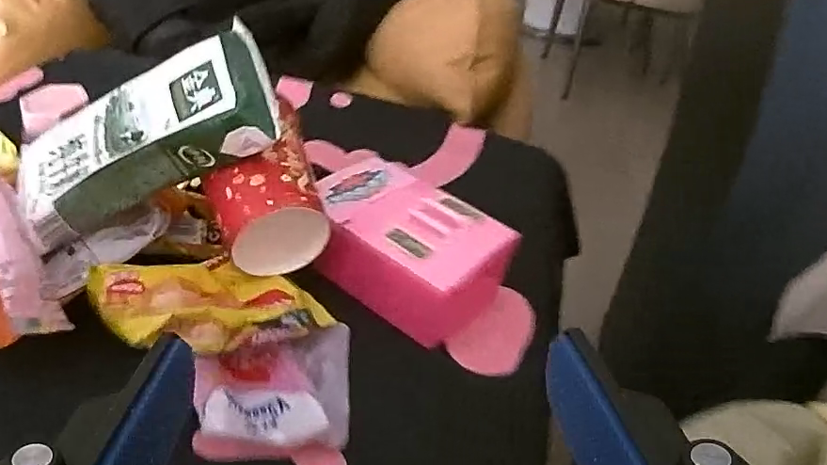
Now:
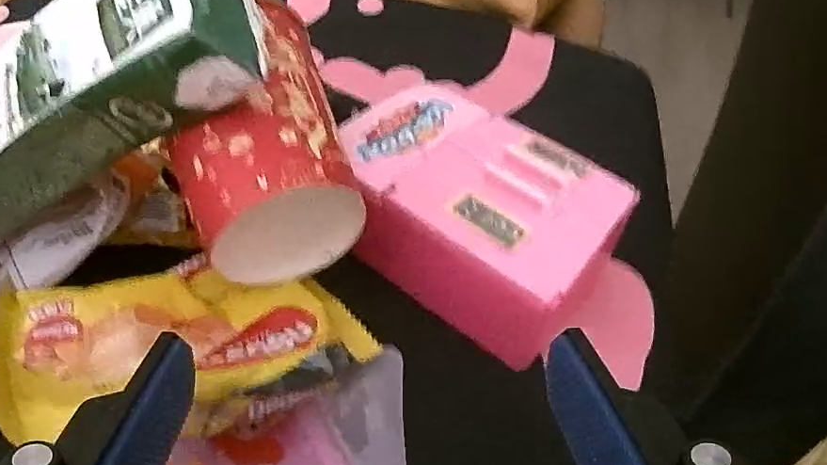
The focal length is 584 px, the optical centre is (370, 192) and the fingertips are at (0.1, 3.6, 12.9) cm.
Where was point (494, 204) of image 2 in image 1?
[413, 234]
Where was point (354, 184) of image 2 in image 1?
[324, 214]
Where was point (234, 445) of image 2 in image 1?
[237, 371]
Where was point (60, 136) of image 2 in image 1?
[139, 166]
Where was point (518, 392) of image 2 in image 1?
[428, 361]
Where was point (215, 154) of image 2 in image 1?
[240, 185]
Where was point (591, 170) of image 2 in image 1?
[485, 218]
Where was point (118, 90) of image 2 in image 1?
[186, 140]
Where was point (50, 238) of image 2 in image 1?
[116, 235]
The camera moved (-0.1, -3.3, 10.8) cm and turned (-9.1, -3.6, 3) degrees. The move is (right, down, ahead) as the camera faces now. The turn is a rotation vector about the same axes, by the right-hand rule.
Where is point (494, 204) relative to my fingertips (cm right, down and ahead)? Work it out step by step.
Match in image 1: (413, 234)
Lens distortion: small
Without the rotation = (413, 234) rotated by (9.1, 3.6, -3) degrees = (450, 138)
Shift in y = 138 - 204 = -66 px
Pixels from centre = 138 - 192 = -54 px
Depth = (focal length · move down - pixels from centre · move ahead) / shift = (584 · (-3.3) - (-54) · 10.8) / (-66) = (-1927.2 - (-583.2)) / (-66) = -1344 / (-66) = 20.4 cm
Right of the camera = (x - centre x) · depth / focal length = (494 - 370) · 20.4 / 584 = 4.3 cm
Down from the camera = (y - centre y) · depth / focal length = (204 - 192) · 20.4 / 584 = 0.4 cm
Offset = (right, down, depth) - fingertips = (4.3, 0.4, 20.4) - (0.1, 3.6, 12.9) = (4.2, -3.2, 7.5) cm
Between the fingers? no
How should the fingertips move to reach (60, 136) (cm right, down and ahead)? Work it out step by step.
Match in image 1: (139, 166)
Lens distortion: too large to triangulate
Depth ≈ 16.2 cm
Right of the camera ≈ -9.6 cm
Down from the camera ≈ -1.7 cm
Offset = (right, down, depth) - fingertips = (-9.6, -1.7, 16.2) - (0.1, 3.6, 12.9) = (-9.7, -5.3, 3.3) cm
Between the fingers? no
